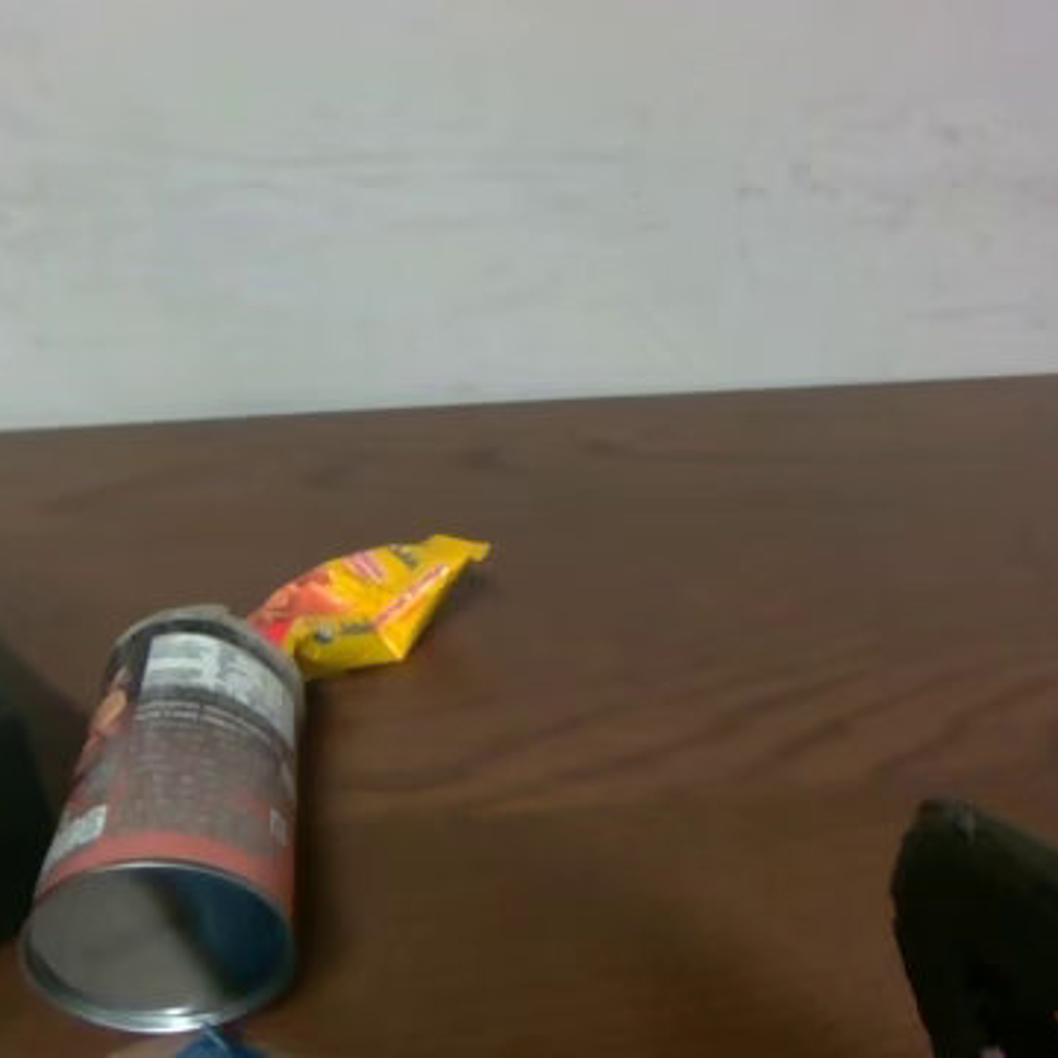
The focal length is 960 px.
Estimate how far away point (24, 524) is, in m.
0.493
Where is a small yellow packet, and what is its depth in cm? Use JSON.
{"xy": [348, 615], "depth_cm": 37.5}
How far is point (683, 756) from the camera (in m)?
0.341
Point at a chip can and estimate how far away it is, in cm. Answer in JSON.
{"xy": [157, 950], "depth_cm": 23.5}
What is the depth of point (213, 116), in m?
0.512
